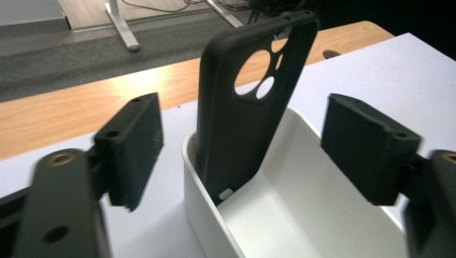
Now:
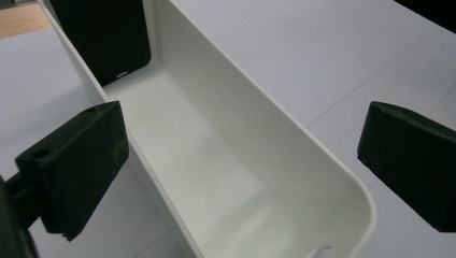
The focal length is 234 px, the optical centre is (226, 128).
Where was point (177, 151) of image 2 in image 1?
out of view
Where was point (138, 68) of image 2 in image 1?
[242, 183]
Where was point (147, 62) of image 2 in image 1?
[253, 176]
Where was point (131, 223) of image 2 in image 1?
out of view
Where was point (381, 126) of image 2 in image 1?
on the gripper
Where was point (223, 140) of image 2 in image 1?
out of view
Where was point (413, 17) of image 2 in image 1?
out of view
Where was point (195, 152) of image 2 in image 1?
out of view
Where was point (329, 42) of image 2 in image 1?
[441, 146]
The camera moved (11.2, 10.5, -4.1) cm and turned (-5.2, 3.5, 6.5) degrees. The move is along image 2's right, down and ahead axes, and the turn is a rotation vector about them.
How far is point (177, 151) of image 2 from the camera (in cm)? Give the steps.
Same point in image 1: out of view, so can't triangulate
Estimated depth: about 22.6 cm
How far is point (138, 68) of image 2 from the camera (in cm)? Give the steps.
Same point in image 1: (242, 183)
Lens distortion: small
Corrected for the turn = (242, 183) rotated by (5.2, -3.5, -6.5) degrees = (232, 160)
Parallax in x = 232 - 138 = 94 px
Pixels from centre = 232 - 226 = 6 px
Depth = (focal length * move right - pixels from centre * move ahead) / parallax = (234 * 11.2 - 6 * (-4.1)) / 94 = (2620.8 - (-24.6)) / 94 = 2645.4 / 94 = 28.1 cm
